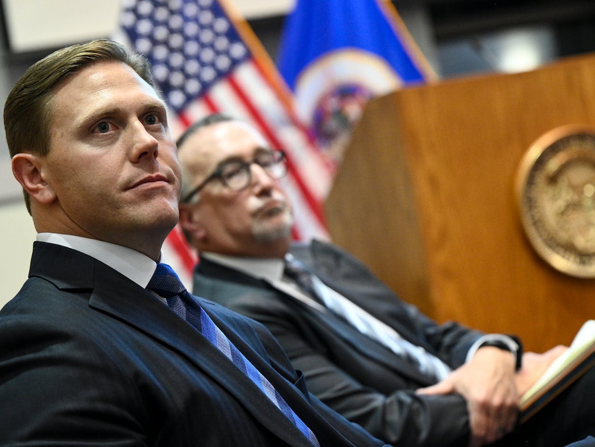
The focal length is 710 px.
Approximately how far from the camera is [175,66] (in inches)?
151

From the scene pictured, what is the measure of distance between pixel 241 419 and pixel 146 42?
10.2ft

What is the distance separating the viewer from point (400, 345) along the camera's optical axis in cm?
188

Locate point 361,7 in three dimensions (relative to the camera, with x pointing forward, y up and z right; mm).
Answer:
(4214, 1280, 382)

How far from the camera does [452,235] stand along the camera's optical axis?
80.4 inches

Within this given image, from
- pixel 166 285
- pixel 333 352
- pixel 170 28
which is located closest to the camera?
pixel 166 285

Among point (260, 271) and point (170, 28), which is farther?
point (170, 28)

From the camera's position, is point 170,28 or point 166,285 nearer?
point 166,285

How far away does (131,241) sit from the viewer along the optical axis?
1.08 meters

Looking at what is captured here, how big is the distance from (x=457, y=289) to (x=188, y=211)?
824 mm

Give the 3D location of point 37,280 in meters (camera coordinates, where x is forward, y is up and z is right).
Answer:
(1.02, -0.08, -0.37)

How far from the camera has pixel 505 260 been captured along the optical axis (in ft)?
6.74

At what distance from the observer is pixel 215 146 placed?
2102 millimetres

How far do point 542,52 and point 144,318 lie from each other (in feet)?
16.6

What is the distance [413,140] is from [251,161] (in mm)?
473

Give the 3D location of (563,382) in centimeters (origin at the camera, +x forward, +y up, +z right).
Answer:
(147, -33, 55)

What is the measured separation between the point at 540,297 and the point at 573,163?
401mm

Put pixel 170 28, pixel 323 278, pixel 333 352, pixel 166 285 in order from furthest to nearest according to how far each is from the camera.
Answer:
pixel 170 28
pixel 323 278
pixel 333 352
pixel 166 285

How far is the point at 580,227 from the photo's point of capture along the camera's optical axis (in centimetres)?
206

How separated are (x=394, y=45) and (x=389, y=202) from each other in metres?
2.16

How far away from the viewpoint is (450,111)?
6.85 ft

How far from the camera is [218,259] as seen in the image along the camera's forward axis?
6.53 feet

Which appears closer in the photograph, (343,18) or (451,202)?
(451,202)
